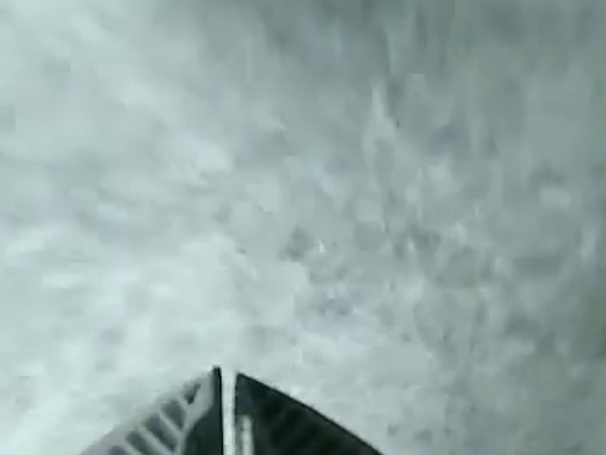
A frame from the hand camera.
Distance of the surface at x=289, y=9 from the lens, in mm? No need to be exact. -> around 158mm
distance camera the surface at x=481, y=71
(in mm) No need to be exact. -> around 168mm
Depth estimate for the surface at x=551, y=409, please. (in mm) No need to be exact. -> around 213mm
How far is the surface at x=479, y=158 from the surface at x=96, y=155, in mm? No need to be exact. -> around 85mm
